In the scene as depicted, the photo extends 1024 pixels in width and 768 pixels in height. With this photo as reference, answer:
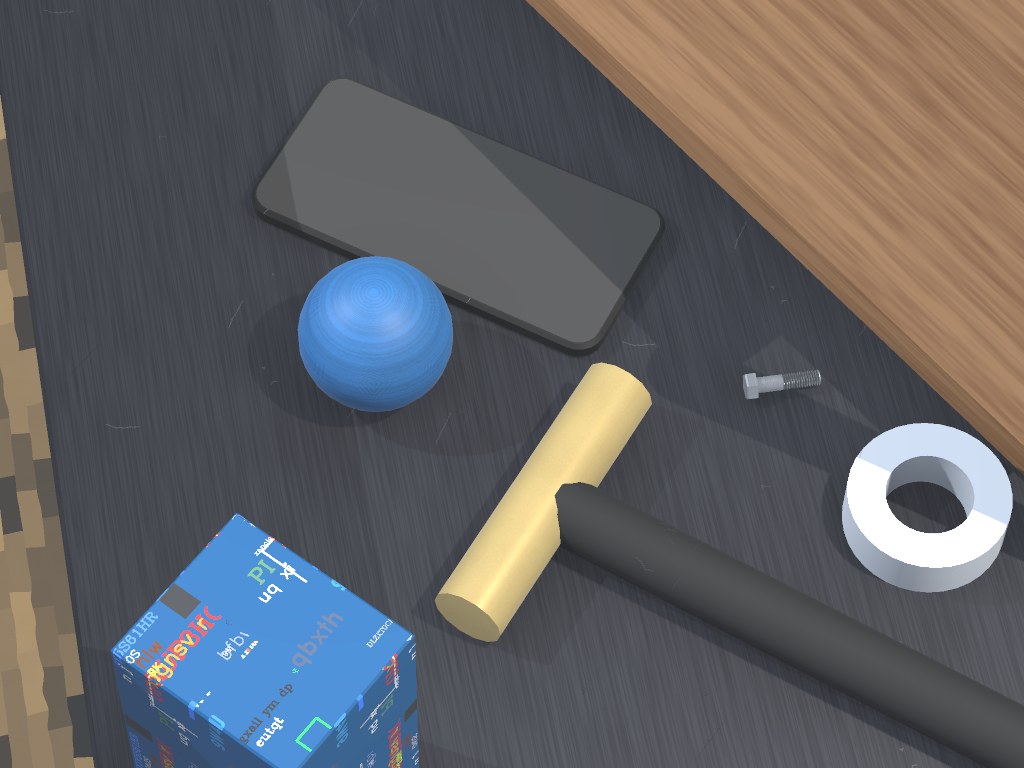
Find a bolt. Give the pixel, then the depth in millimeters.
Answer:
(778, 382), 1203 millimeters

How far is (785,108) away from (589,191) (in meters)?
0.083

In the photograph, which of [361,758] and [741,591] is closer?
[361,758]

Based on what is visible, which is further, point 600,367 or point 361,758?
point 600,367

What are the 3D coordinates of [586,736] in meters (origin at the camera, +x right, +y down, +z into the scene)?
(0.026, 0.123, 1.136)

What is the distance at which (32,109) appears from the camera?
4.174 feet

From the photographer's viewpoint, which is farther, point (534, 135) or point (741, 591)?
point (534, 135)

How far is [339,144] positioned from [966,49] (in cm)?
29.4

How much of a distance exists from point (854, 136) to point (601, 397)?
159 mm

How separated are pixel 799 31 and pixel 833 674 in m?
0.280

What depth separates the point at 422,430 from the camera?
119.9 cm

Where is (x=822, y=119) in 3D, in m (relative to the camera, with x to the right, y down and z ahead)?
(0.120, -0.102, 1.254)

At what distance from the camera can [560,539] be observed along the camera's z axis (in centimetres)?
115.9

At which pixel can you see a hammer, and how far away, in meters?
[701,581], 1.141 meters

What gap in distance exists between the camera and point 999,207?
4.047ft

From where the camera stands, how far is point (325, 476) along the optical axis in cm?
118.9

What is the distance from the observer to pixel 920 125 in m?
1.253

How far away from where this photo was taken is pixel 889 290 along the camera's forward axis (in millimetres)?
1214

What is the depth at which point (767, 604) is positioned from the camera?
1.135 m
